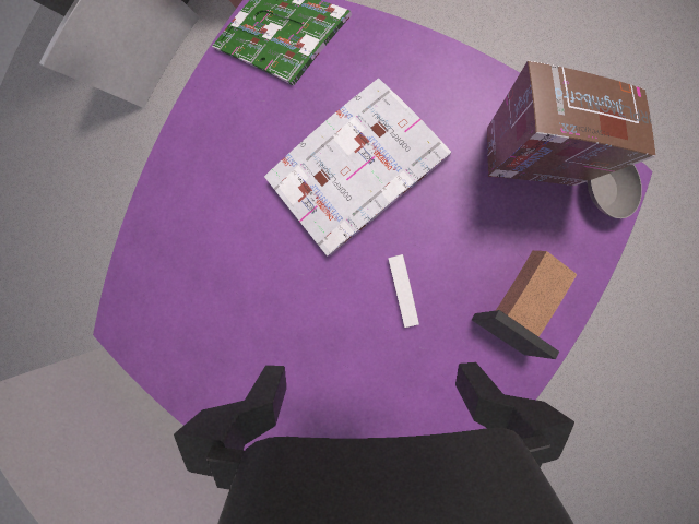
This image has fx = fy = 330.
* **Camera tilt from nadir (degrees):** 12°
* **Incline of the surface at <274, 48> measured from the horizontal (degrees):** 0°
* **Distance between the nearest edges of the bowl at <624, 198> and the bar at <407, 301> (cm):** 27 cm
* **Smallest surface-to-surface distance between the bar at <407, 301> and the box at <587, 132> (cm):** 16 cm
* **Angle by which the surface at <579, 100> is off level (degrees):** 0°
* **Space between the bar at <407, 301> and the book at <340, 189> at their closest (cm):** 5 cm
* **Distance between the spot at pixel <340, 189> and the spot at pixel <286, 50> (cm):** 25 cm
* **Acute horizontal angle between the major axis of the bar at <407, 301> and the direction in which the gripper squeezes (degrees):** 76°
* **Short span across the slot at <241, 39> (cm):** 3 cm
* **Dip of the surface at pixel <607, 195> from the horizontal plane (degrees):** 0°
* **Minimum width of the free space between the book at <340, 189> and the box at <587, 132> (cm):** 5 cm
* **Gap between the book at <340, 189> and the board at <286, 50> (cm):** 9 cm
